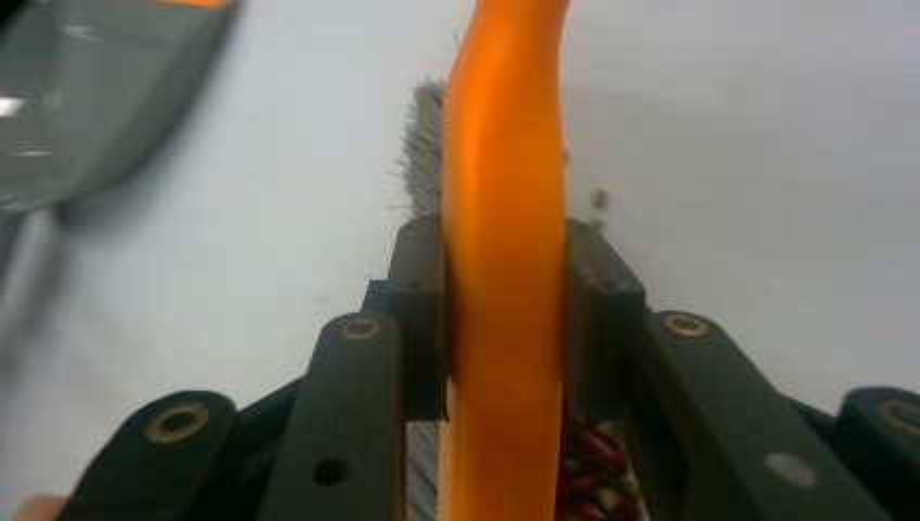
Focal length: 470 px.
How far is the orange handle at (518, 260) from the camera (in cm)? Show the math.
True size ~ 2.0 cm
Edges: (448, 259), (563, 261)
Size in pixels = sqrt((563 - 448)**2 + (261 - 259)**2) = 115 px
Depth = focal length * true size / size in pixels = 470 * 2.0 / 115 = 8.2 cm
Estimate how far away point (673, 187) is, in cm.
13.5
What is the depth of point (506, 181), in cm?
7.7
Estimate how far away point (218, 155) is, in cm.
22.9
